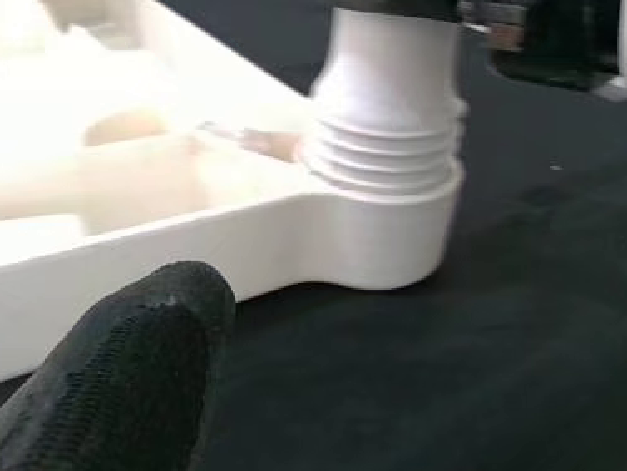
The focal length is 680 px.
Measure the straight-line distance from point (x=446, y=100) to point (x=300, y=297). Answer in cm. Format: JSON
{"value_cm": 7.9}
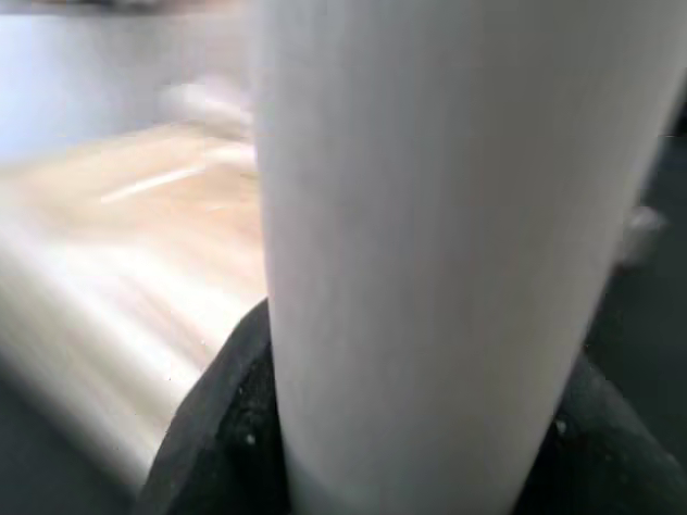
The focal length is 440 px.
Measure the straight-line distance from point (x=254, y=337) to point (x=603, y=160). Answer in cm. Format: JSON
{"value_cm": 5.3}
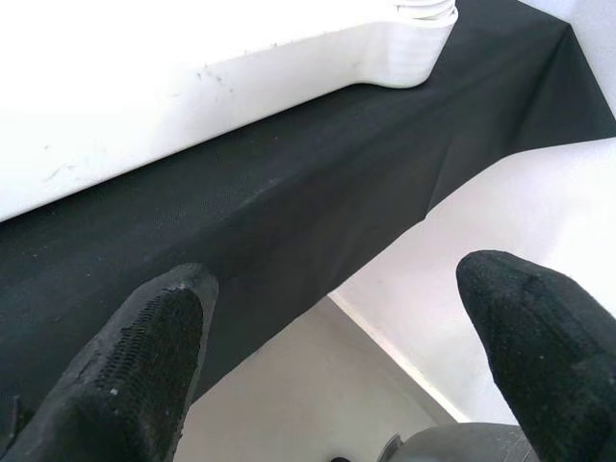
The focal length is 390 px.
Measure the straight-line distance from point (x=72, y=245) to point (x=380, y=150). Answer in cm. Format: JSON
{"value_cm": 17.3}
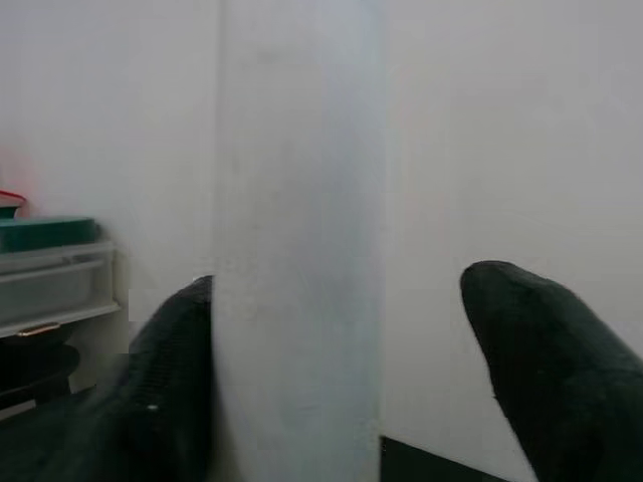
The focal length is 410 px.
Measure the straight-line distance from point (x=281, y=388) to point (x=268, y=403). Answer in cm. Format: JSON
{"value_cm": 0.3}
